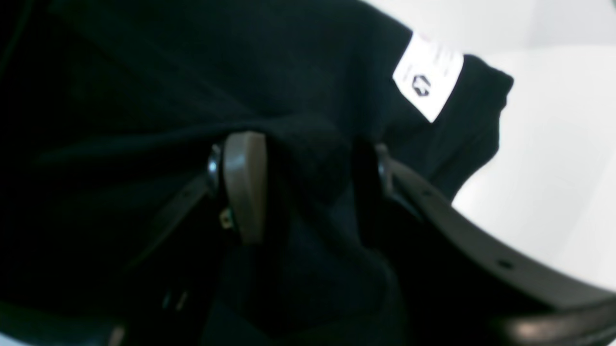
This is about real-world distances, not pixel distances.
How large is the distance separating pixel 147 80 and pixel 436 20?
0.538ft

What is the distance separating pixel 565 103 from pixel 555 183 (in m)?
0.056

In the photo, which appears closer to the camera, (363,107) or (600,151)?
(363,107)

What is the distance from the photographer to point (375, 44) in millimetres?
135

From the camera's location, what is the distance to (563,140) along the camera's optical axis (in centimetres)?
18.2

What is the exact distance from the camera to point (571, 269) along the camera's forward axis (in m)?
0.196

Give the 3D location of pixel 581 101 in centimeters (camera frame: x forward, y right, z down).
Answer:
(18.1, 19.1, -5.1)

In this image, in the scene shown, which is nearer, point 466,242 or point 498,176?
point 466,242

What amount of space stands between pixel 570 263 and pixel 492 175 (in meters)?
0.102

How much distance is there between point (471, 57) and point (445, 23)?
1.03 inches

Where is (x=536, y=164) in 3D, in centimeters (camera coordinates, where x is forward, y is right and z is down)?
(18.1, 15.7, -0.6)

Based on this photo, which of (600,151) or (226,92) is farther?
(600,151)

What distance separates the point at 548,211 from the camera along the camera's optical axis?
0.187m

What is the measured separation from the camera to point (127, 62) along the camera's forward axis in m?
0.119

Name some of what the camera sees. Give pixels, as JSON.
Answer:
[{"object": "white tag", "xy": [428, 77]}]

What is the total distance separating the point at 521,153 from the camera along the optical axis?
17.8cm

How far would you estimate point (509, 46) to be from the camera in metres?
0.167

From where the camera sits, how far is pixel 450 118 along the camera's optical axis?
145mm
